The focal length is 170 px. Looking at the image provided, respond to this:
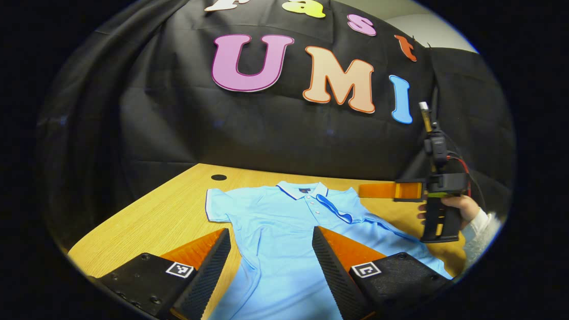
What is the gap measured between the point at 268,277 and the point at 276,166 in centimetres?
49.9

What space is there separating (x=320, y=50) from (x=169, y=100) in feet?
2.17

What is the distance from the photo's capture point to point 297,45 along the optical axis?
51.6 centimetres

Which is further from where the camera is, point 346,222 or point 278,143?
point 278,143

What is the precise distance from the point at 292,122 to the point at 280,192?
0.981 feet

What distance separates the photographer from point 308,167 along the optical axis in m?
0.65

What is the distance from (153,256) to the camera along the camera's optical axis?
0.188 feet

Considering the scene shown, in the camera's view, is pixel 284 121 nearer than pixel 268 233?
No

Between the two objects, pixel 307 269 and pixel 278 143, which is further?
pixel 278 143

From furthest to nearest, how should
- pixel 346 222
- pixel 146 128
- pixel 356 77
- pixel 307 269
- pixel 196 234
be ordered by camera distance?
pixel 356 77 → pixel 146 128 → pixel 346 222 → pixel 196 234 → pixel 307 269

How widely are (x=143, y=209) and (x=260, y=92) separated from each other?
55.9 centimetres

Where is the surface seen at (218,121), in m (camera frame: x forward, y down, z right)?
(0.570, -0.167, -0.247)

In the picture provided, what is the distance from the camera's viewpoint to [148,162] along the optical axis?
1.677 ft

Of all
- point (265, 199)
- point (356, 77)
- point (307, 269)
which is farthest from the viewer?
point (356, 77)

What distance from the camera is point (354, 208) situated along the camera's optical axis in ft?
1.29

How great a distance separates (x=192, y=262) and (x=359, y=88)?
2.482 ft

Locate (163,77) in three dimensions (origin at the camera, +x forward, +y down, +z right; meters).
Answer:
(0.458, -0.396, -0.491)

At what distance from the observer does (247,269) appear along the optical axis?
7.13 inches

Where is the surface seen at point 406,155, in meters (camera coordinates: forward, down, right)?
(0.676, -0.030, 0.633)

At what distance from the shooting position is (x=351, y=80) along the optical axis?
56.7 centimetres

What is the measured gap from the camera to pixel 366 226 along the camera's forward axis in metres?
0.30

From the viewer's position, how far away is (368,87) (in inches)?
22.84

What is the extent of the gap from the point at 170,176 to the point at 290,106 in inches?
23.13
